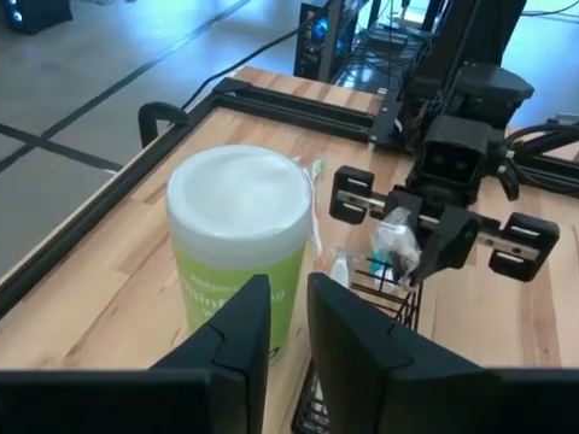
how far away is the spot at (52, 101) from the camera in this shot
In centimetres, please.
=> 237.2
Is the spot at (175, 295) further back in the scene than the spot at (37, 217)?
=> no
What's the range from the camera to the spot at (241, 87)? In centimetres, please.
=> 79.0
